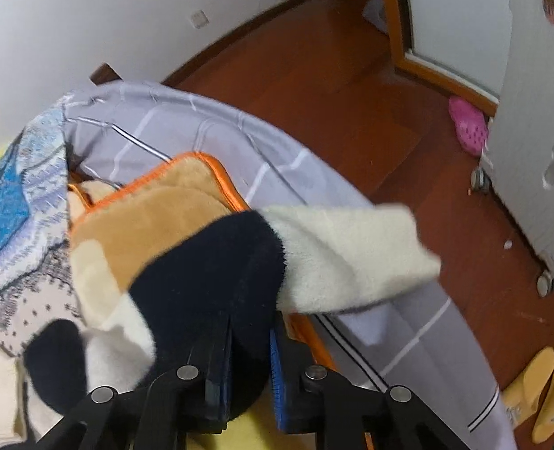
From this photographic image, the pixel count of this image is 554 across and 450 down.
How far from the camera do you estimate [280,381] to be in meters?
0.074

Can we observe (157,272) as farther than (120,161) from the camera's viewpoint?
No

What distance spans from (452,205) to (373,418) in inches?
28.60

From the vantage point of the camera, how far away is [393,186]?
698 millimetres

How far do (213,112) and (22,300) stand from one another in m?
0.284

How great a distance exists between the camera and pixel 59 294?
0.180 m

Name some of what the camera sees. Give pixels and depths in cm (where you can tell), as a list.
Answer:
- grey striped sheet [299, 158]: 23.1 cm
- pink shoe [469, 123]
- orange-edged tan blanket [166, 194]: 21.4 cm

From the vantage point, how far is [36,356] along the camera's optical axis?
0.333 feet

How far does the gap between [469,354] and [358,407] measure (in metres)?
0.139

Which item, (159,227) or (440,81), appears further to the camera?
(440,81)

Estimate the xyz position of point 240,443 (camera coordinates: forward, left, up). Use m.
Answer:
(0.108, 0.016, -0.113)

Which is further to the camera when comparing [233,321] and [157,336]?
[157,336]

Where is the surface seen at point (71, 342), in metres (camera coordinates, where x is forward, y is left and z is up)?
(0.115, 0.118, -0.065)

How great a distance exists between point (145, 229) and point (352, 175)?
657 mm

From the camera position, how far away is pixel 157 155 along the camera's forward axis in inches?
10.09

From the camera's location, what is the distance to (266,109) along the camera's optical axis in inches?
38.66

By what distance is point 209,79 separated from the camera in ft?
4.024

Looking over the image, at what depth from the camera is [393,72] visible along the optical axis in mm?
889
